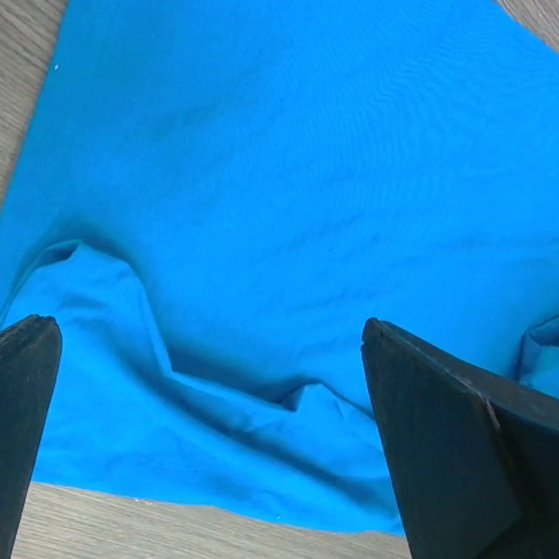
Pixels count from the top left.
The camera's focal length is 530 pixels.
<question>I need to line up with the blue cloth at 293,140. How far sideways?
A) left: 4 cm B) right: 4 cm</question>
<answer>B) right: 4 cm</answer>
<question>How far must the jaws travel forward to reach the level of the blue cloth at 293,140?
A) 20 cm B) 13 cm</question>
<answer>B) 13 cm</answer>
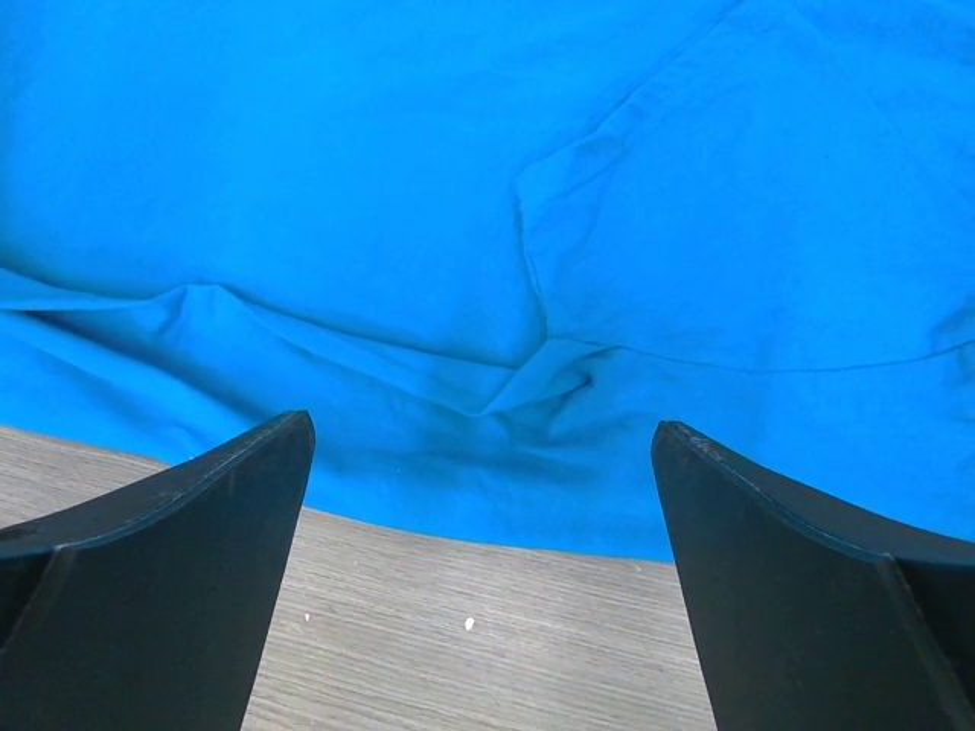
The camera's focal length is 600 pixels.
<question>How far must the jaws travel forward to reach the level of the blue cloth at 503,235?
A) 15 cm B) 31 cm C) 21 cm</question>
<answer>A) 15 cm</answer>
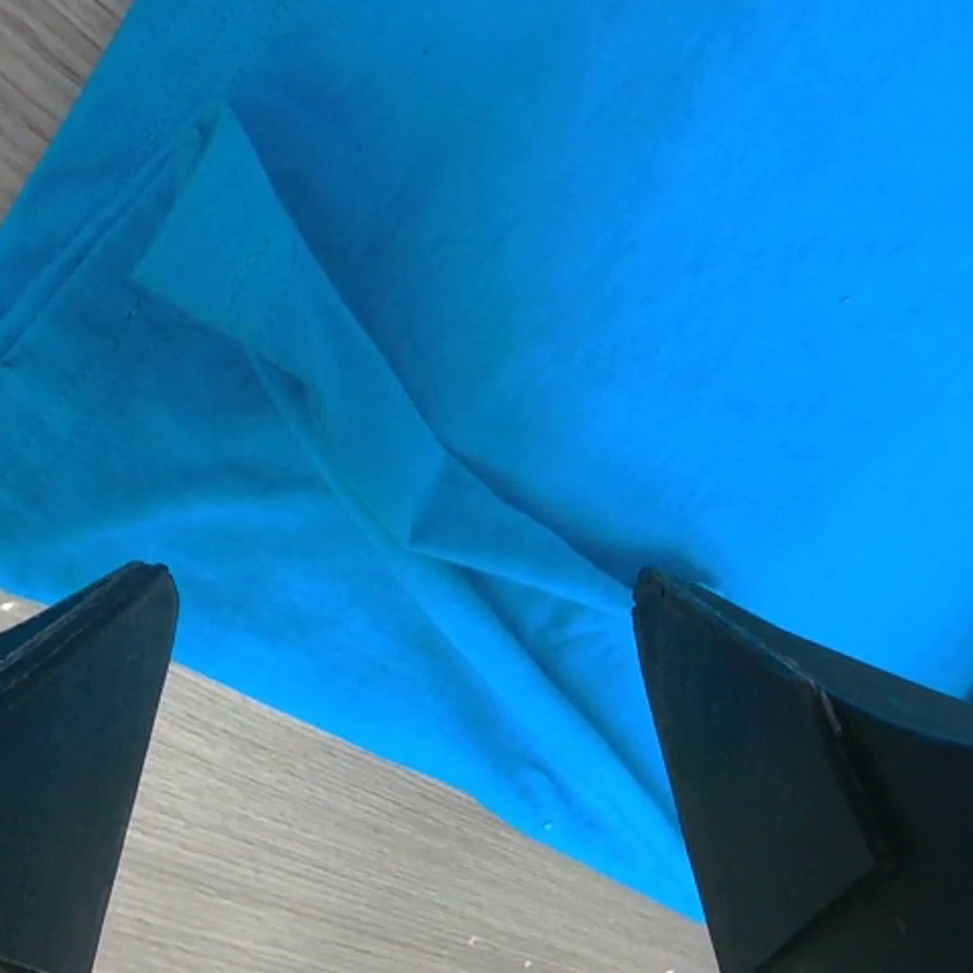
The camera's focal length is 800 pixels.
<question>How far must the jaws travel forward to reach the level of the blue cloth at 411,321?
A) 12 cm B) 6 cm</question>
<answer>B) 6 cm</answer>
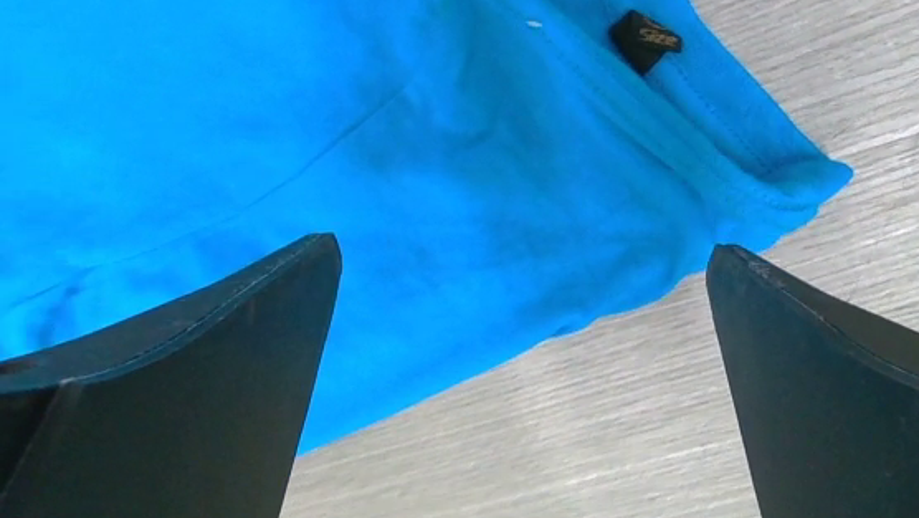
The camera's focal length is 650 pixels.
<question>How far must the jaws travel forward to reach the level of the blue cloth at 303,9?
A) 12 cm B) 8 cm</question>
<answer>B) 8 cm</answer>
